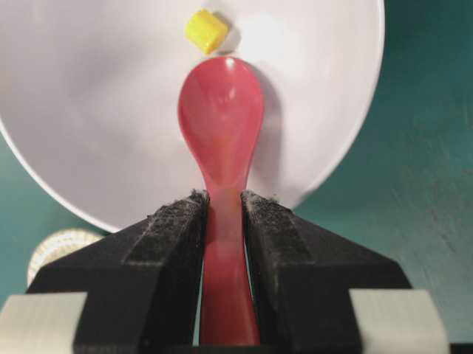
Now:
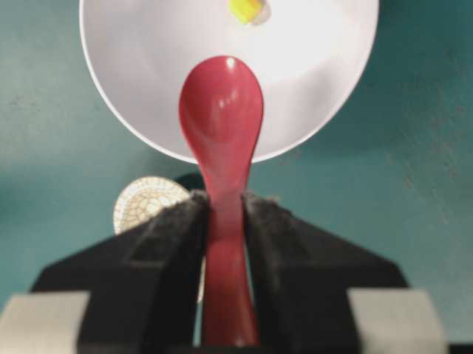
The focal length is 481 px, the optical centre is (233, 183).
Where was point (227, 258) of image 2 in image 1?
moved
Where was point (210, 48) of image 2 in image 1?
[160, 79]
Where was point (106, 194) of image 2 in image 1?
[25, 243]
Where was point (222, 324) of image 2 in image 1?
moved
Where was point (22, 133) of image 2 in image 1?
out of view
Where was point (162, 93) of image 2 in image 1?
[95, 134]
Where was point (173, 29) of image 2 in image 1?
[114, 53]
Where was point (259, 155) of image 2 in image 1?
hidden
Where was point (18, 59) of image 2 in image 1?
out of view
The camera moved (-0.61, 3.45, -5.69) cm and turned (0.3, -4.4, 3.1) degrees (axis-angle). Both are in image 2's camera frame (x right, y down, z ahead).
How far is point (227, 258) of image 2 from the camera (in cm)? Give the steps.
Same point in image 1: it moved, so can't triangulate
Depth by eye ≈ 14.8 cm
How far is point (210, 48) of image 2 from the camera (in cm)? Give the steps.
Same point in image 1: (160, 79)
Lens distortion: small
Without the rotation = (160, 79) rotated by (-0.3, 4.4, -3.1) degrees = (192, 86)
Disparity in y = 86 − 48 = 38 px
Pixels from centre = 86 − 183 = -97 px
Depth = (focal length × move down − pixels from centre × move ahead) ÷ disparity = (481 × 3.45 − (-97) × (-5.69)) ÷ 38 = (1659.45 − 551.93) ÷ 38 = 1107.52 ÷ 38 = 29.1 cm
